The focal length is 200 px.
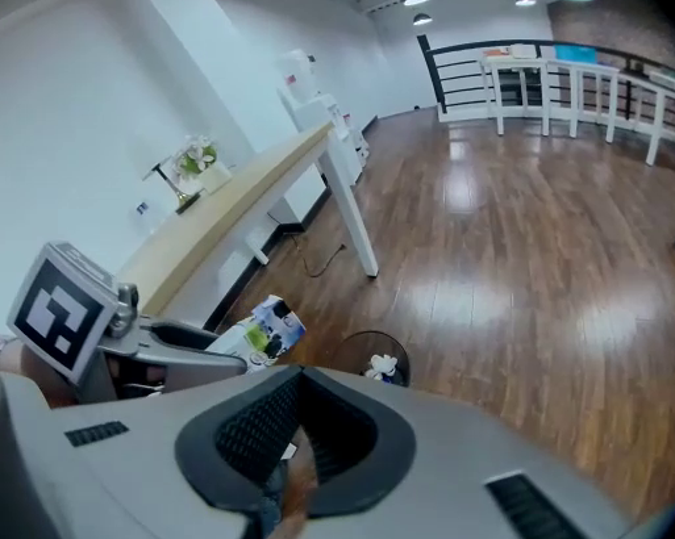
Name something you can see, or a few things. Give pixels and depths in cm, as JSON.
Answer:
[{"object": "carton", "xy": [265, 328], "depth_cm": 18.9}, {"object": "bin", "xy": [376, 359], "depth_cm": 68.4}]

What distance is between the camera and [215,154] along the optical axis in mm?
491

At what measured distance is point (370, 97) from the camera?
3.287 metres

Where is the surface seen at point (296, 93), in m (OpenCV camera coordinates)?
(-0.290, -1.492, 1.325)

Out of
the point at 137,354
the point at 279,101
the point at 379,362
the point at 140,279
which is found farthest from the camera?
the point at 279,101

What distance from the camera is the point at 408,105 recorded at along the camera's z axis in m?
3.242

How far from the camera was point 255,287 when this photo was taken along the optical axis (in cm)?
135.0

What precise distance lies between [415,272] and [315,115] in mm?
1487

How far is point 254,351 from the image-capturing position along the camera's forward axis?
0.179 meters

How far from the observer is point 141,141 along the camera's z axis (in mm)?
674

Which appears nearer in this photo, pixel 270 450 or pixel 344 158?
pixel 270 450

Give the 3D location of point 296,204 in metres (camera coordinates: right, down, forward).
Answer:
(-0.314, -0.519, 1.498)

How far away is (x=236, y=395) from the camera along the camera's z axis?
0.063 metres

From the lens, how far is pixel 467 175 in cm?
134.1

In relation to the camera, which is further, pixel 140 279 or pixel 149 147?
pixel 149 147

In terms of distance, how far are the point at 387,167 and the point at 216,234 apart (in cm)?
196.6

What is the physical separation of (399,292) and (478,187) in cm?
101.0

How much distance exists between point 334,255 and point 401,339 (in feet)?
2.224
